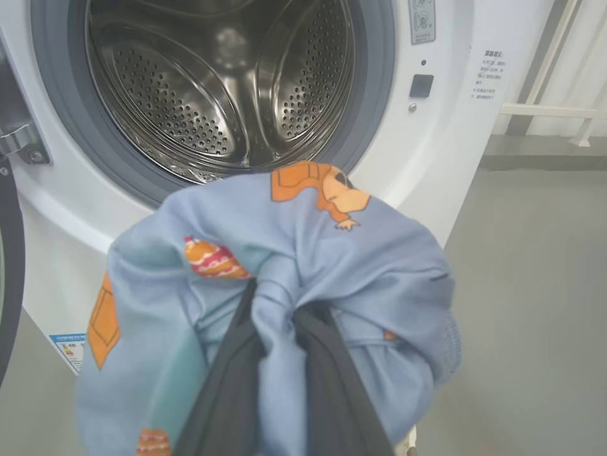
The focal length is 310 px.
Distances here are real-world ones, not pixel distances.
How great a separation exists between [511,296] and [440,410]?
341 mm

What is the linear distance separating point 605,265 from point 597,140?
893 mm

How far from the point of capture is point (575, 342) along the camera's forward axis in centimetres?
59.8

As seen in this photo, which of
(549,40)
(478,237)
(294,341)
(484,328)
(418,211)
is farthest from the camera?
(549,40)

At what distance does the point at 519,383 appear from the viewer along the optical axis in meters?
0.526

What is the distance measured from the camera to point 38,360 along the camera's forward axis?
1.614ft

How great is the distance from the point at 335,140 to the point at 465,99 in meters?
0.134

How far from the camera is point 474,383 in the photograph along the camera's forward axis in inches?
20.54

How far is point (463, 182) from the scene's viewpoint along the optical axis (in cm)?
37.0

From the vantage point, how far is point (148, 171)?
0.324m

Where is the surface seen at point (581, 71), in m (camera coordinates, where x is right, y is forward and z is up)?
(1.036, 1.140, 0.582)

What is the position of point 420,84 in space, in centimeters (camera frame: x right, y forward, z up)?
(11.5, 30.7, 14.1)

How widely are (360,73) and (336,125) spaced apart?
5.7 centimetres

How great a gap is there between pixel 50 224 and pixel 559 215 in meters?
1.233

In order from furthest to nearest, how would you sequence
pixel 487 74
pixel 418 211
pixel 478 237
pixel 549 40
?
1. pixel 549 40
2. pixel 478 237
3. pixel 418 211
4. pixel 487 74

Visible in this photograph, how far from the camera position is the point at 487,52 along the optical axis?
0.286 meters

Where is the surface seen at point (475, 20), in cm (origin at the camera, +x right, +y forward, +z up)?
(15.0, 26.7, 18.1)

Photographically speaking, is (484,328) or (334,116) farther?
(484,328)

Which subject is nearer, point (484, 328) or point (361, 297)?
point (361, 297)

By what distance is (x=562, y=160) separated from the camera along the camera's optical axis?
1.235 metres

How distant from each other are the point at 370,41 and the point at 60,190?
0.335m

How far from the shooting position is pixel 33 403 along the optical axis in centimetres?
44.1

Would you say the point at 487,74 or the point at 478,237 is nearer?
the point at 487,74
